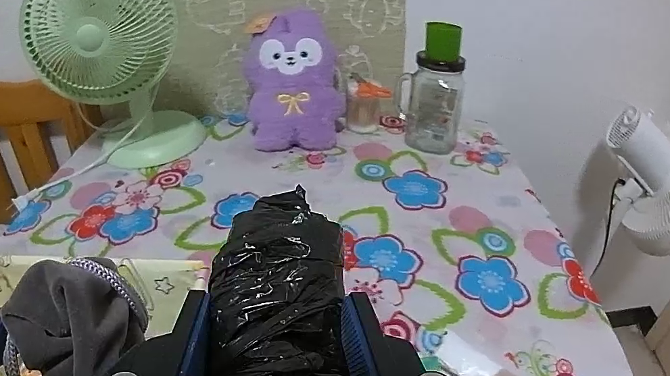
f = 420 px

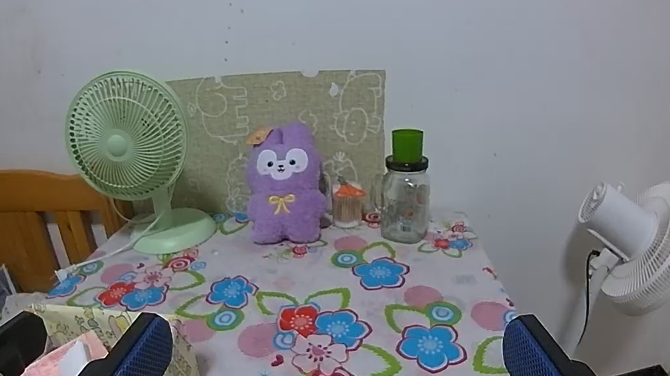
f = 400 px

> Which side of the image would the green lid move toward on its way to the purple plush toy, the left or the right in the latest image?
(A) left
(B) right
A
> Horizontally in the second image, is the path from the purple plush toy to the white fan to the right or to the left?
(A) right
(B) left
A
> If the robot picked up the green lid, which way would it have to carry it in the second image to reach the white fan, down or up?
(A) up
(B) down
B
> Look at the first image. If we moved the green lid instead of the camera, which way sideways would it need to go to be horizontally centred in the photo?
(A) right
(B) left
B
